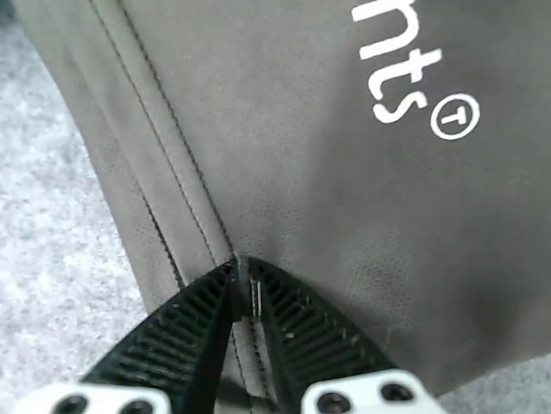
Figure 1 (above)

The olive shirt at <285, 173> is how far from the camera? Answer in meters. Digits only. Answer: 0.137
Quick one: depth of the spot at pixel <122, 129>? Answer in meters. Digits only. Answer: 0.132
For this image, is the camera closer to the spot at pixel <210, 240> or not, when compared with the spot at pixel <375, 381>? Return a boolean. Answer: False
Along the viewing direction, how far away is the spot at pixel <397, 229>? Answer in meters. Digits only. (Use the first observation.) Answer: 0.140
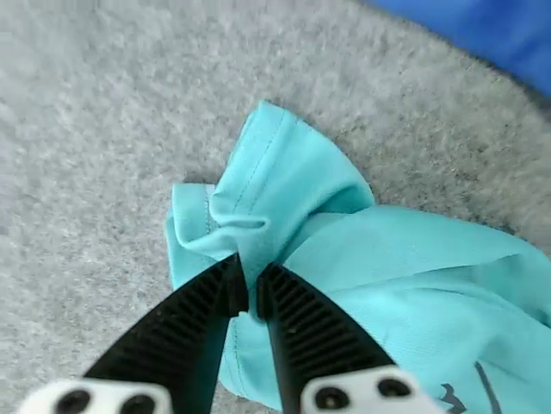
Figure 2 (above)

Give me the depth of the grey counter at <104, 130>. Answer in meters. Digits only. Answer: 0.172
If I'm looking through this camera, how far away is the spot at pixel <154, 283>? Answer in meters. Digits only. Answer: 0.201
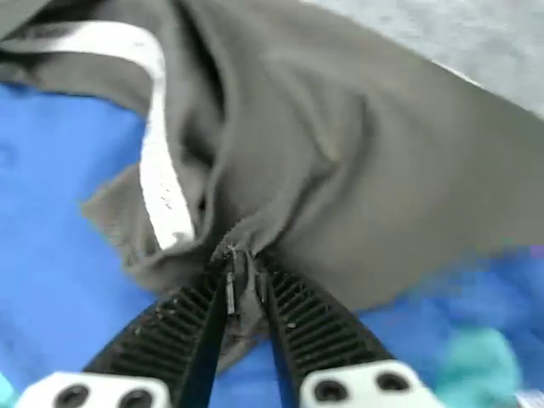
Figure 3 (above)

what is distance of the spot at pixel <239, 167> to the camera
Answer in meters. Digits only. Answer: 0.136
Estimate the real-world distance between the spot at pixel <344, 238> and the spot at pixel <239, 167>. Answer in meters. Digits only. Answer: 0.045
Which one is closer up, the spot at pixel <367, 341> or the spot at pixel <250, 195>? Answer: spot at pixel <367, 341>
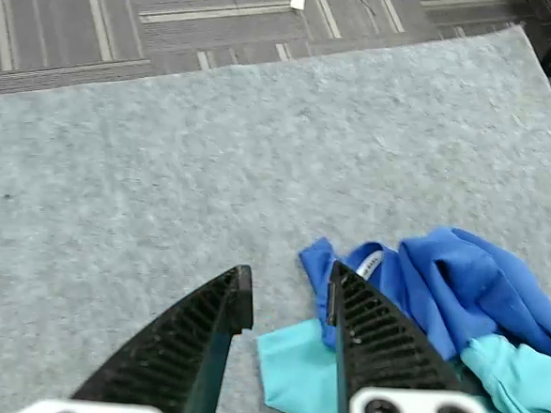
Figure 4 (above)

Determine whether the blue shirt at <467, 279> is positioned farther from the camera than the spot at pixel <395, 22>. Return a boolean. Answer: False
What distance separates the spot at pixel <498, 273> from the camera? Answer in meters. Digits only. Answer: 0.258
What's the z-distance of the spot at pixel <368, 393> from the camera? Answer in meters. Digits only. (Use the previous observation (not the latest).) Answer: 0.071
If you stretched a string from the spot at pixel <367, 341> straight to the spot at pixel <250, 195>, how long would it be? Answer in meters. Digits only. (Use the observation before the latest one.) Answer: 0.066
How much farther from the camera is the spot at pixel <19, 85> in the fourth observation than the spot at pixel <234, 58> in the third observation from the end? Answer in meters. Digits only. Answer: 0.779
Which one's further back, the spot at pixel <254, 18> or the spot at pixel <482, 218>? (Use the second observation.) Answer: spot at pixel <482, 218>
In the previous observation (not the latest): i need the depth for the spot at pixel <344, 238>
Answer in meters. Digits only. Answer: 0.135
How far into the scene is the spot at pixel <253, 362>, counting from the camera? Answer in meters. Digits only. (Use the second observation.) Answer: 0.173
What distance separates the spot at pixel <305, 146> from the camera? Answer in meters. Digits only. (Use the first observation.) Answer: 0.135
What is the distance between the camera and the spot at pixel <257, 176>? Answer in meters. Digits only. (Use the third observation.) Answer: 0.137
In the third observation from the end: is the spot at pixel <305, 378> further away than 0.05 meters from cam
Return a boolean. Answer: True
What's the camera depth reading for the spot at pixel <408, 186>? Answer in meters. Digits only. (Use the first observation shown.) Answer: 0.137
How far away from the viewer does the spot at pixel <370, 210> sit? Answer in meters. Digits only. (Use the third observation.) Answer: 0.135
